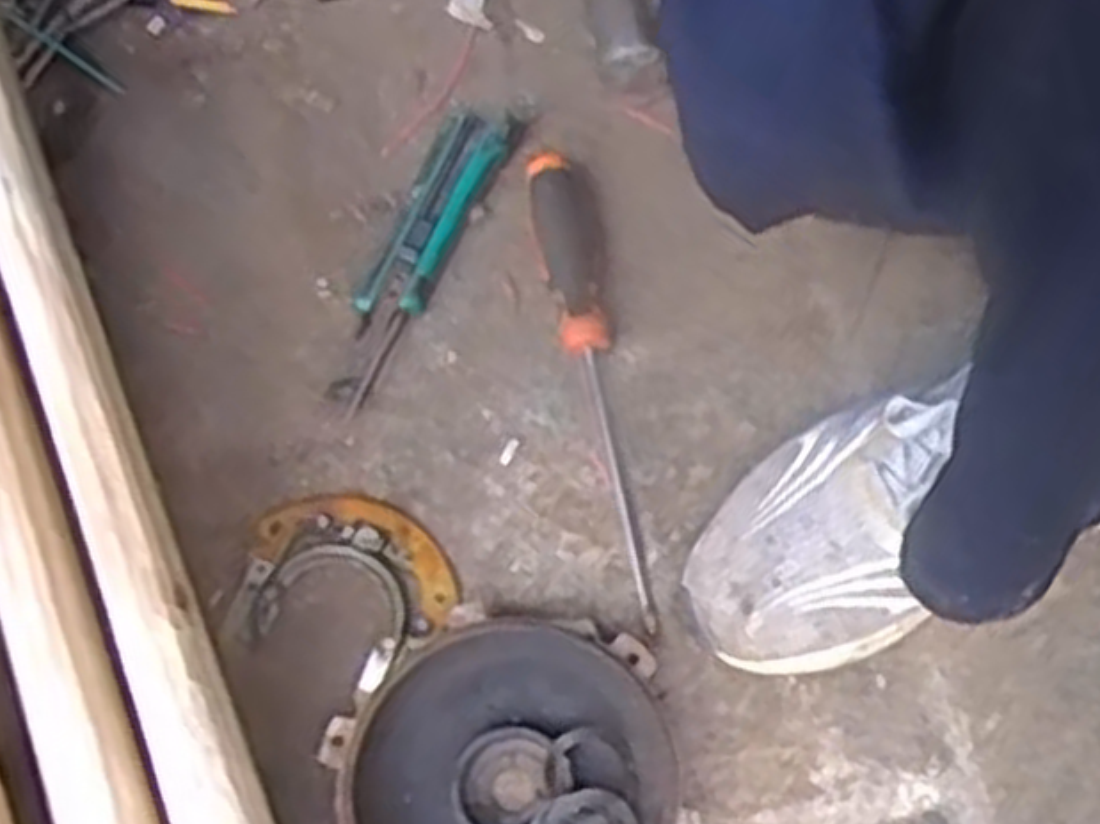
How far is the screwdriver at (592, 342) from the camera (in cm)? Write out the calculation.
Opposite edges: (552, 149), (659, 633)
Real size parallel to the image plane ≈ 24.9 cm
Size in pixels = √((659 − 552)² + (633 − 149)²) = 496 px
Focal length ≈ 1380 px
Depth = focal length × real size ÷ size in pixels = 1380 × 24.9 ÷ 496 = 69.3 cm
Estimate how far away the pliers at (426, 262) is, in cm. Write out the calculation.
Opposite edges: (496, 112), (333, 399)
Real size parallel to the image plane ≈ 17.4 cm
Size in pixels = √((496 − 333)² + (399 − 112)²) = 330 px
Depth = focal length × real size ÷ size in pixels = 1380 × 17.4 ÷ 330 = 72.8 cm
